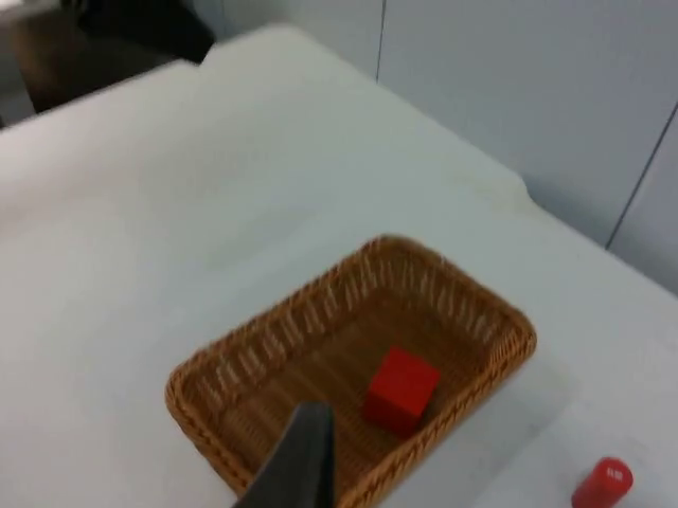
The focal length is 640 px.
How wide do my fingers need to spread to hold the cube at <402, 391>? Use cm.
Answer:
5.0
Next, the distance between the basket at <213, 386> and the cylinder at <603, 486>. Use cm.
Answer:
32.7
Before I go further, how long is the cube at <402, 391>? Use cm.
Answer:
7.1
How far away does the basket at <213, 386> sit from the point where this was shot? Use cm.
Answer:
56.8
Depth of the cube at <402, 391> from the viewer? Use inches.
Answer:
21.2
